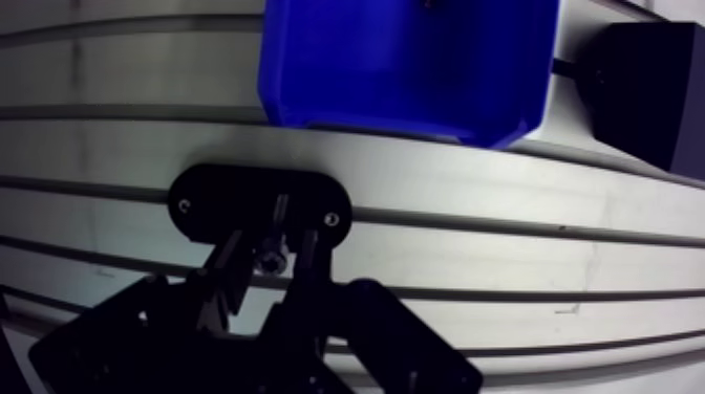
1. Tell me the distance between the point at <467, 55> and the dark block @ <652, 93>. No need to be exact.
4 inches
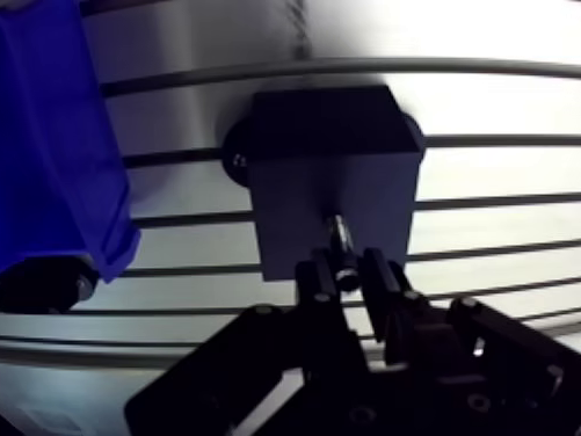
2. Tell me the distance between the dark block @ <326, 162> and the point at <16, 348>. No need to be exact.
17 inches
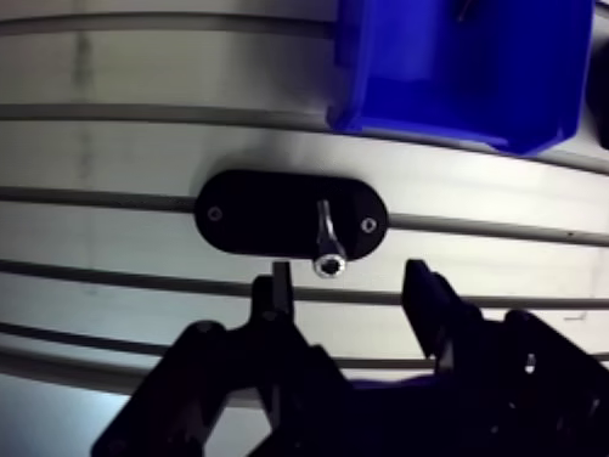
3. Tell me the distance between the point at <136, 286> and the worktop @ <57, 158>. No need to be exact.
4 inches
